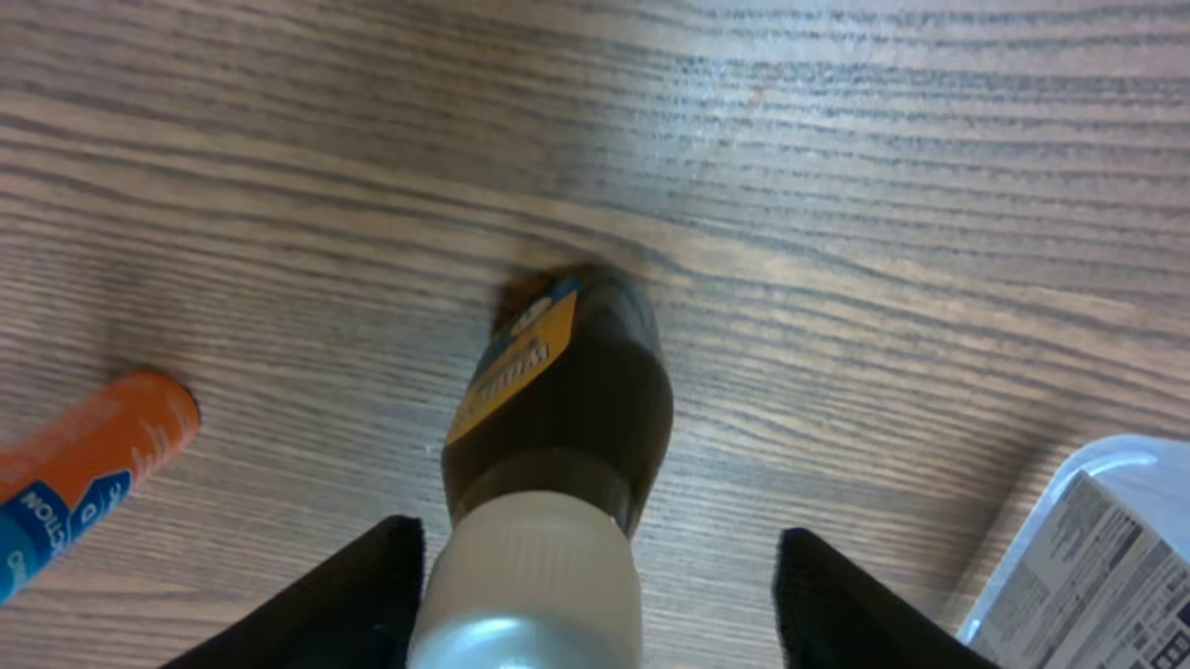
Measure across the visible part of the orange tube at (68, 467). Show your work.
True span ≈ 2.6 cm
Opposite edges: (38, 432), (107, 512)
Span in the image = √((107 − 38)² + (512 − 432)²) = 106 px
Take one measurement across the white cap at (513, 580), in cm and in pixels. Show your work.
True span ≈ 2.6 cm
Opposite edges: (430, 580), (638, 580)
Span in the image = 638 − 430 = 208 px
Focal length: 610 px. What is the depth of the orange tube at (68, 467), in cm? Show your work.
Depth = focal length × true span ÷ span in the image = 610 × 2.6 ÷ 106 = 15.0 cm
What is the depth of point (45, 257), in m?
0.17
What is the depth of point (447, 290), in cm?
16.9
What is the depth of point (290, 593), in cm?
6.7
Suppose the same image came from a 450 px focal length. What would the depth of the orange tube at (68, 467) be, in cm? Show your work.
Depth = focal length × true span ÷ span in the image = 450 × 2.6 ÷ 106 = 11.0 cm
